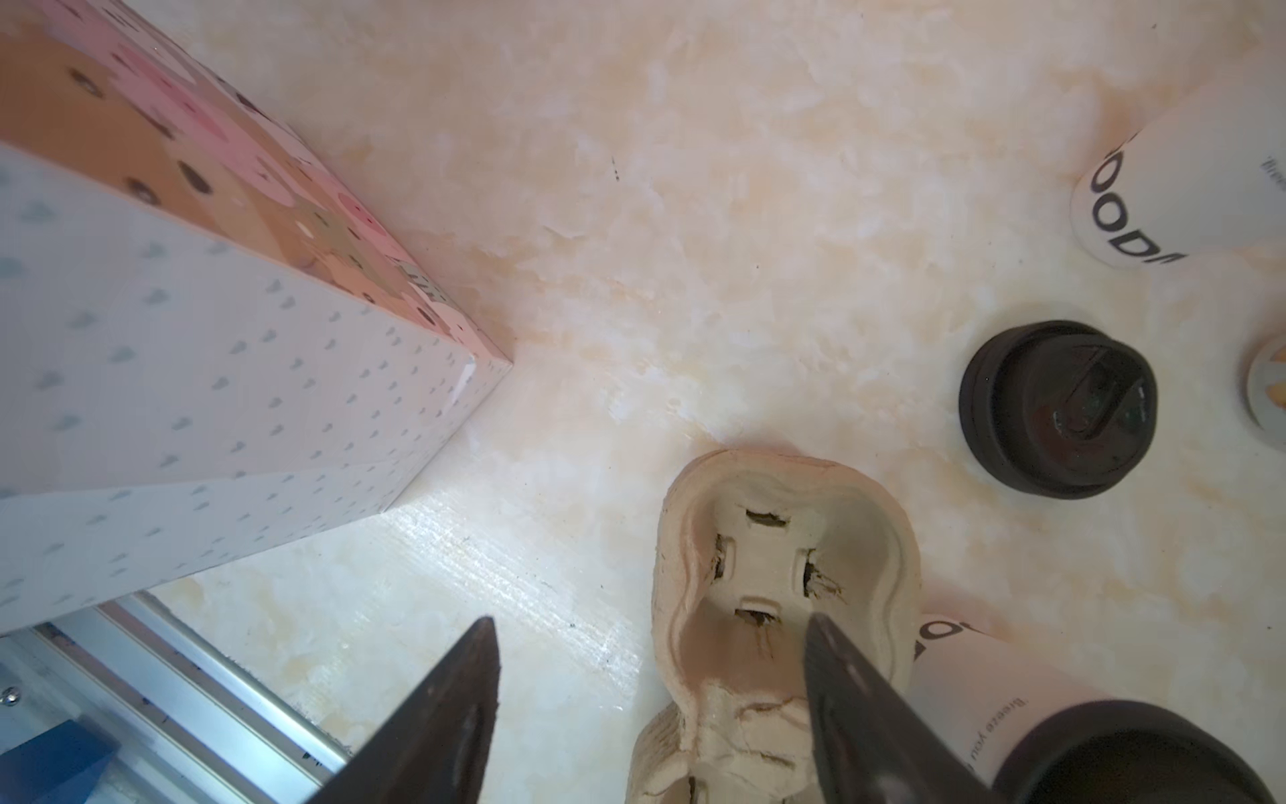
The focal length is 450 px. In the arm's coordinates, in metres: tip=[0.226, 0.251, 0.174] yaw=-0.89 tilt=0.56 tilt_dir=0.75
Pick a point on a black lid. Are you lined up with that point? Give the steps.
Black lid: at (1055, 386)
Going straight down, the gripper lands at: (656, 504)
Gap right in the picture ≈ 0.203 m
Gap up in the picture ≈ 0.060 m
Picture right, in the arm's axes = (cos(yaw), sin(yaw)) = (cos(-0.89), sin(-0.89)) = (0.629, -0.777)
Picture up, in the arm's axes = (-sin(yaw), cos(yaw)) = (0.777, 0.629)
Move = gap right * picture right + gap up * picture up = 0.203 * (0.629, -0.777) + 0.060 * (0.777, 0.629) = (0.174, -0.120) m
Target = tip + move = (0.226, 0.251) + (0.174, -0.120) = (0.400, 0.131) m
Length of the move = sqrt(0.174^2 + (-0.120)^2) = 0.211 m
Lined up (within 0.02 m)? 0.211 >= 0.02, so no
